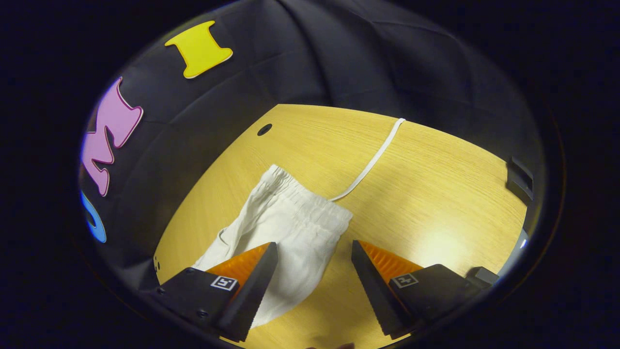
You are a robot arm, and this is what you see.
1. Which is farther away in this picture, the white drawstring at (373,160) or the point at (294,278)?
The white drawstring at (373,160).
2. what's the gap in depth from the table at (436,194) to the point at (233,183)
~0.176 m.
3. How far into the scene is the point at (184,180), counting from the camera?
~0.382 m.
4. Of the point at (253,285) and the point at (387,194), which one is farther from the camera?
The point at (387,194).
5. How far from the camera would you say the point at (207,103) is?
~0.329 m.
6. Measure how far the point at (184,180) and the white drawstring at (373,160) are from each other.
~0.534 m.
7. Give me the direct distance from the table at (436,194) to the point at (233,183).
~0.344 m.
8. In the actual world, the point at (207,103) is how far from the point at (294,278)?
~0.507 m.
